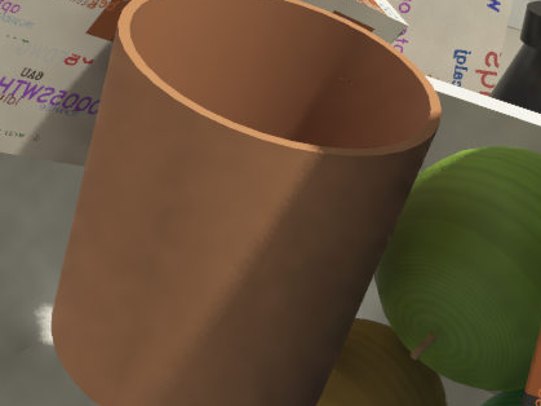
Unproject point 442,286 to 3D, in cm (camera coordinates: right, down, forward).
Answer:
(5.0, 2.4, 31.8)

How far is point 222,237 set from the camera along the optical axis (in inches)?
10.61

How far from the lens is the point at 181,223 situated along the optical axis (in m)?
0.271

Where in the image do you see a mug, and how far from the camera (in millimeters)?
[231, 216], 266 millimeters

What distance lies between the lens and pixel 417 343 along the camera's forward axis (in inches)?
13.28

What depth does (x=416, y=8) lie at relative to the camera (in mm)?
563

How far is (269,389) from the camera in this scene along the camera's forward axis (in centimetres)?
30.2

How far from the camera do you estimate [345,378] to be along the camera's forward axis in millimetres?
350

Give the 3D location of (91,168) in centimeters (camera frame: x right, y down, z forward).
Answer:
(-4.9, -0.9, 29.5)

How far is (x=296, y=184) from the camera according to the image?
0.857 ft

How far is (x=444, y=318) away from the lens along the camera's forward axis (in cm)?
32.1
